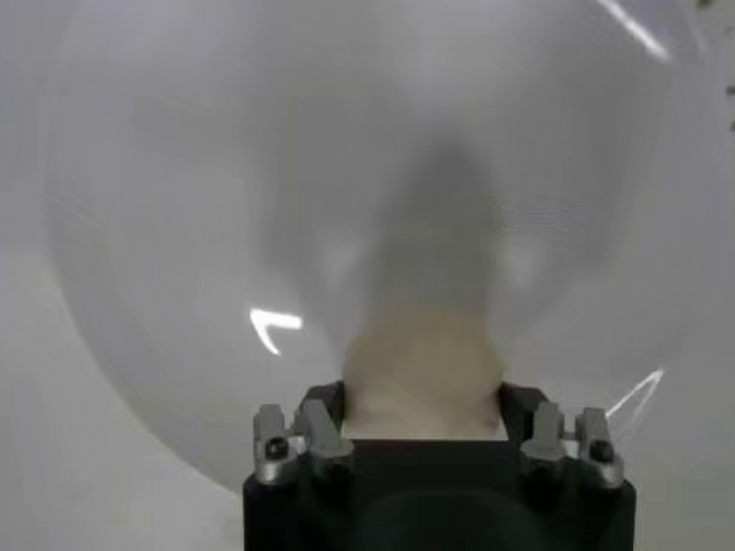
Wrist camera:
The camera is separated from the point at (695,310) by 0.250m.
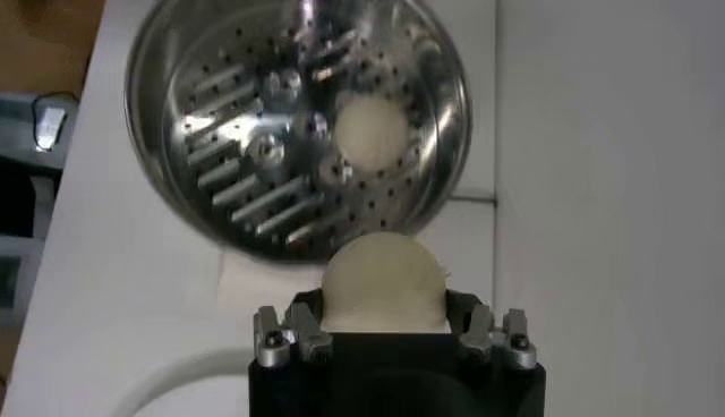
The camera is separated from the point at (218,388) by 0.444m.
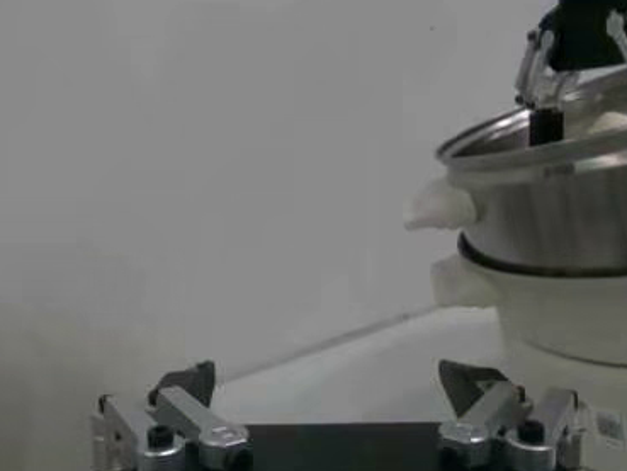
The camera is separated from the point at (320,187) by 0.692m.
